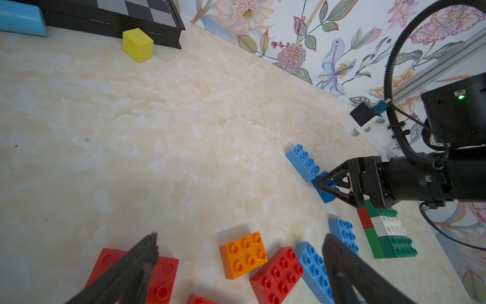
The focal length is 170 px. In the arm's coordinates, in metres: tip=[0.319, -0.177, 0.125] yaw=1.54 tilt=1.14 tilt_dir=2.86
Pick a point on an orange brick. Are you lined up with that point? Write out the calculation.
Orange brick: at (243, 254)
Where the gripper would land if lowered vertically: (189, 259)
Error right in the image ≈ 0.054 m
Error up in the image ≈ 0.005 m
Image right, in the arm's axes = (cos(yaw), sin(yaw)) = (cos(1.54), sin(1.54)) = (0.031, 1.000)
Image up, in the arm's axes = (-sin(yaw), cos(yaw)) = (-1.000, 0.031)
Move = error right * image right + error up * image up = 0.054 * (0.031, 1.000) + 0.005 * (-1.000, 0.031) = (-0.003, 0.054) m
Goal = tip + move = (0.319, -0.177) + (-0.003, 0.054) = (0.316, -0.123) m
Length of the move = sqrt((-0.003)^2 + 0.054^2) = 0.054 m
Lined up (within 0.02 m)? 0.054 >= 0.02, so no
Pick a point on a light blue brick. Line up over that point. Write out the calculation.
Light blue brick: at (340, 227)
Where the gripper would land if lowered vertically: (189, 259)
Error right in the image ≈ 0.230 m
Error up in the image ≈ 0.046 m
Image right, in the arm's axes = (cos(yaw), sin(yaw)) = (cos(1.54), sin(1.54)) = (0.031, 1.000)
Image up, in the arm's axes = (-sin(yaw), cos(yaw)) = (-1.000, 0.031)
Move = error right * image right + error up * image up = 0.230 * (0.031, 1.000) + 0.046 * (-1.000, 0.031) = (-0.039, 0.231) m
Goal = tip + move = (0.319, -0.177) + (-0.039, 0.231) = (0.280, 0.054) m
Length of the move = sqrt((-0.039)^2 + 0.231^2) = 0.234 m
Lined up to begin with (within 0.02 m)? 0.234 >= 0.02, so no
